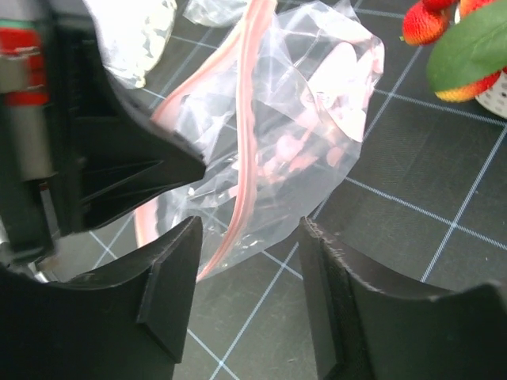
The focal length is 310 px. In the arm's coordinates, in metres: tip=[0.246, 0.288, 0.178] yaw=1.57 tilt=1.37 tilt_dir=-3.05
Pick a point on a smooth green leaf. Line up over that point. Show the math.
Smooth green leaf: pixel (469, 53)
Going straight down, the gripper lands at: (248, 227)
Error right in the picture ≈ 0.131 m
Error up in the picture ≈ 0.116 m
Picture right, in the arm's axes = (cos(yaw), sin(yaw)) = (cos(1.57), sin(1.57)) = (0.001, 1.000)
Picture up, in the arm's axes = (-sin(yaw), cos(yaw)) = (-1.000, 0.001)
Move = error right × picture right + error up × picture up = 0.131 × (0.001, 1.000) + 0.116 × (-1.000, 0.001) = (-0.116, 0.131) m
Target = tip + move = (0.246, 0.288) + (-0.116, 0.131) = (0.130, 0.419) m
Distance to move = √((-0.116)² + 0.131²) = 0.175 m
Lined up already (within 0.02 m)? 0.175 ≥ 0.02, so no
